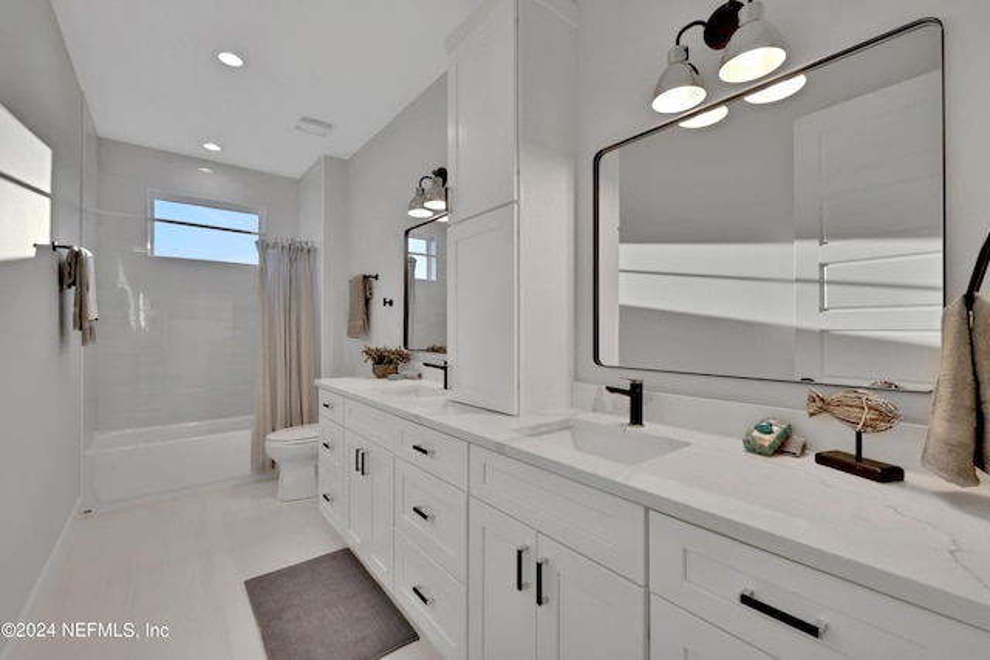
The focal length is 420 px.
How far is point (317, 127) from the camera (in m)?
3.068
